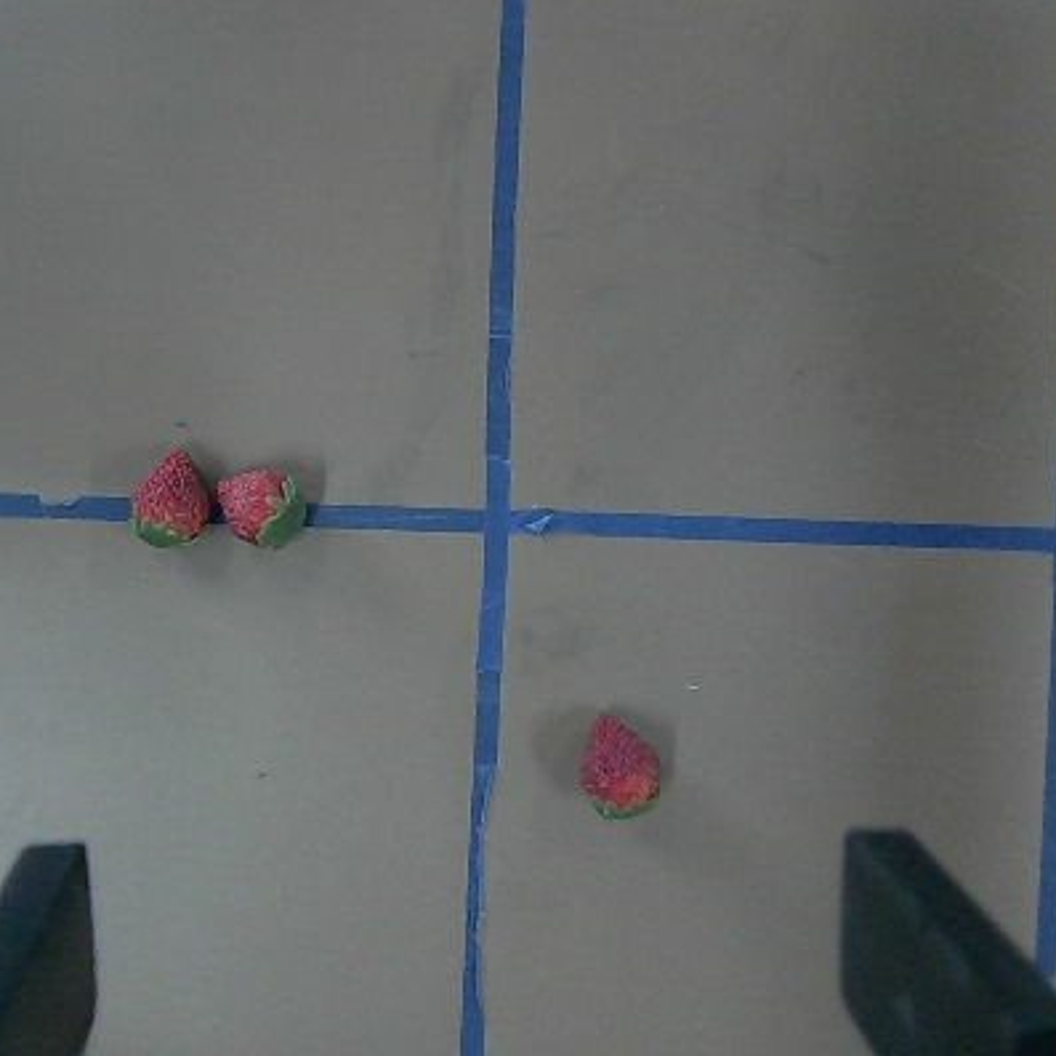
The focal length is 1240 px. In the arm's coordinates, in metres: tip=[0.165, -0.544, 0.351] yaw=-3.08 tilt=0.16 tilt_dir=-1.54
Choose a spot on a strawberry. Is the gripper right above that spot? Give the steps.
Strawberry: pixel (618, 770)
Where the gripper would land: (402, 610)
Offset right in the image ≈ 0.082 m
Offset up in the image ≈ -0.061 m
Image right, in the arm's axes = (cos(yaw), sin(yaw)) = (cos(-3.08), sin(-3.08)) = (-0.998, -0.062)
Image up, in the arm's axes = (-sin(yaw), cos(yaw)) = (0.062, -0.998)
Move = offset right * image right + offset up * image up = 0.082 * (-0.998, -0.062) + (-0.061) * (0.062, -0.998) = (-0.086, 0.056) m
Target = tip + move = (0.165, -0.544) + (-0.086, 0.056) = (0.079, -0.488) m
Length of the move = sqrt((-0.086)^2 + 0.056^2) = 0.103 m
Lined up (within 0.02 m)? 0.103 >= 0.02, so no
